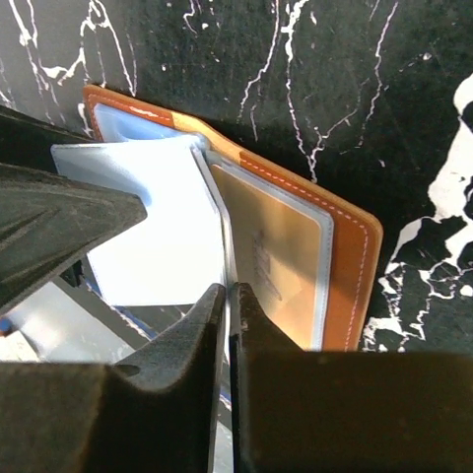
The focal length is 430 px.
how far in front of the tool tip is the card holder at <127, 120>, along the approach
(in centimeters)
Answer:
8.4 centimeters or so.
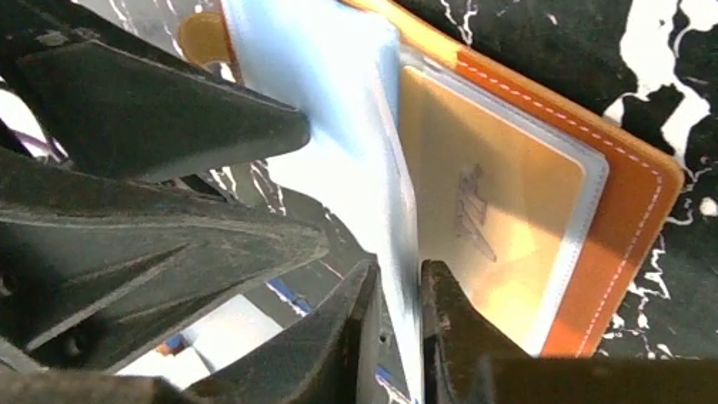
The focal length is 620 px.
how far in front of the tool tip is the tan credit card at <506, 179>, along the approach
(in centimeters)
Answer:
2.3 centimeters or so.
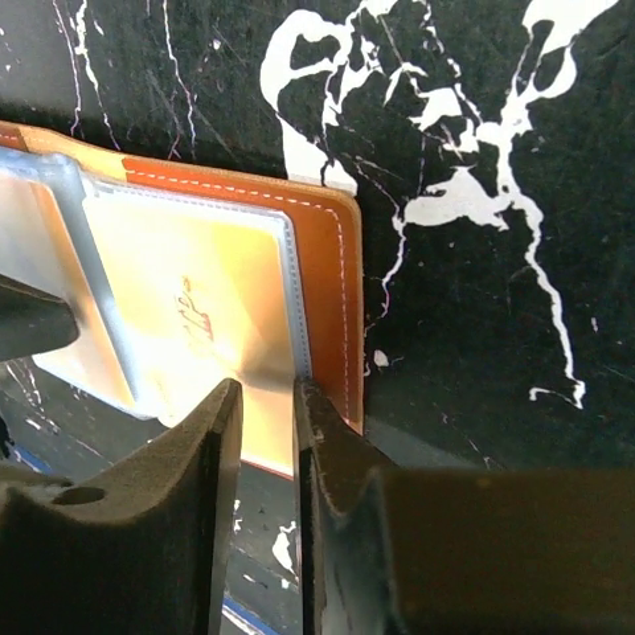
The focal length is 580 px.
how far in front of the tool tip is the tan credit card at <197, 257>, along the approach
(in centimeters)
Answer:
1.8 centimeters or so.
